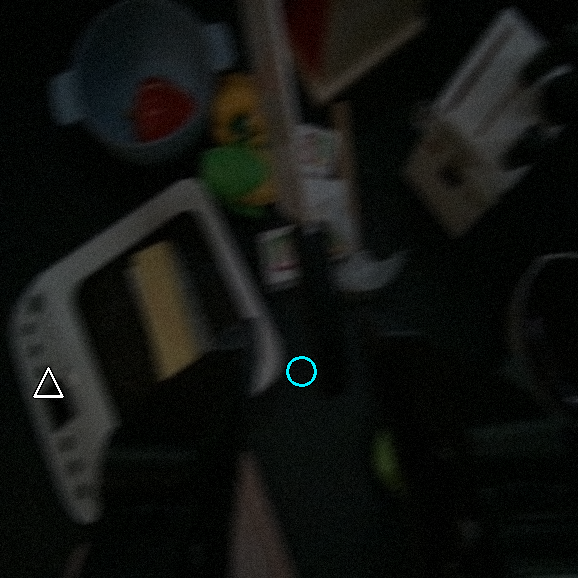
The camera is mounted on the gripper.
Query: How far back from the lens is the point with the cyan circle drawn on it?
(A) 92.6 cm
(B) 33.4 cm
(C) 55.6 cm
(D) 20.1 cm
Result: B
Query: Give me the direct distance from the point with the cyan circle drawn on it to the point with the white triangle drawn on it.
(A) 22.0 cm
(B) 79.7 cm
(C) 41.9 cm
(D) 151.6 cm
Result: A
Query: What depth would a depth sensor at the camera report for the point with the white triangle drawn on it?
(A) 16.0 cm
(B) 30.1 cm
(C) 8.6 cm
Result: B
